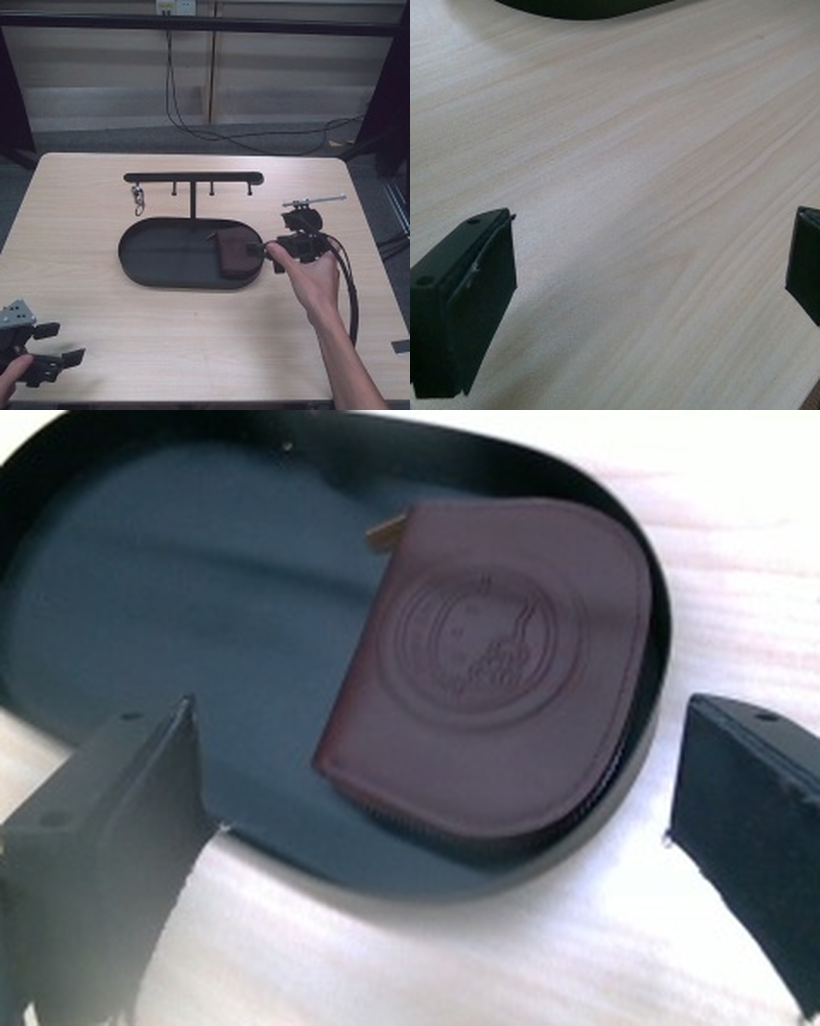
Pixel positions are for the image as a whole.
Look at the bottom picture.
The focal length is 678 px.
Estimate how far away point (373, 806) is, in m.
0.198
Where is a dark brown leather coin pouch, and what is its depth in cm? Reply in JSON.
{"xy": [507, 660], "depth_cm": 19.3}
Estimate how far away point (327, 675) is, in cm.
24.3
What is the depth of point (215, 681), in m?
0.258
